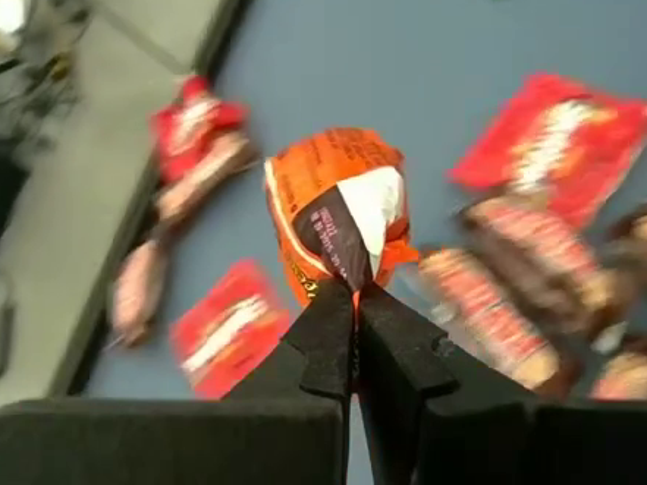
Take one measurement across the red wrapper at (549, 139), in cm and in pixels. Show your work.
Real span ≈ 7.2 cm
Endpoints: (495, 119), (628, 169)
Apparent span = sqrt((628 - 495)^2 + (169 - 119)^2) = 142 px
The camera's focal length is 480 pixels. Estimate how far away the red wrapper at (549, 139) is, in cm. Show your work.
Distance from the camera = focal length * real span / apparent span = 480 * 7.2 / 142 = 24.3 cm
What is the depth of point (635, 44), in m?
0.25
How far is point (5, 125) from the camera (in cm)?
228.4
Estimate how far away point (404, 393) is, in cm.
6.5
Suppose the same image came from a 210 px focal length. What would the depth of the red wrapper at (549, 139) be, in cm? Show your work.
Distance from the camera = focal length * real span / apparent span = 210 * 7.2 / 142 = 10.6 cm
